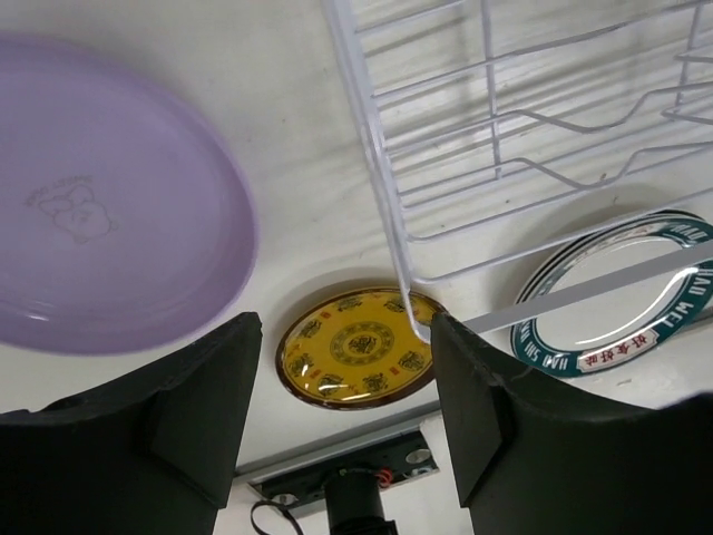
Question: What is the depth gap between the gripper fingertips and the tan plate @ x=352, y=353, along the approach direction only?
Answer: Around 0.102 meters to go.

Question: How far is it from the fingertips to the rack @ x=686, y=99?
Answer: Something like 0.283 meters.

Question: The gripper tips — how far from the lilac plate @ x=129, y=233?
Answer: 0.185 meters away.

